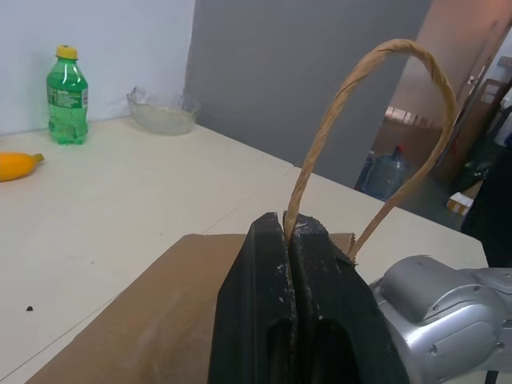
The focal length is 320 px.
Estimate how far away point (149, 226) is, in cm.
40.6
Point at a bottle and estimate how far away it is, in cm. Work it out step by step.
Position in the image: (66, 84)
Opposite edges: (67, 46), (67, 143)
Size in the image = 143 − 46 = 97 px
Real size ≈ 16.5 cm
Distance = focal length × real size ÷ size in the image = 320 × 16.5 ÷ 97 = 54.4 cm
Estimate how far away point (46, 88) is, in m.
0.524
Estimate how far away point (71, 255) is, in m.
0.336
